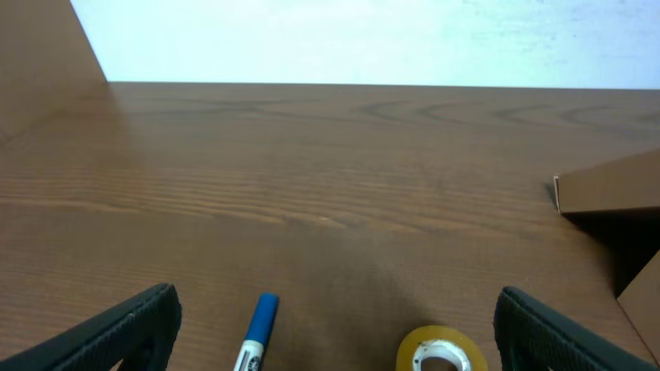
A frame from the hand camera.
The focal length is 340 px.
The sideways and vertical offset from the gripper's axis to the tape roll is 7.0 cm to the right and 11.6 cm down.
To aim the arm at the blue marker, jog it 5.2 cm to the left and 12.3 cm down.
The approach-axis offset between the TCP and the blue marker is 8.5 cm.
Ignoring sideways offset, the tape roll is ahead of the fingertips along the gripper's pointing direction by 8.1 cm.
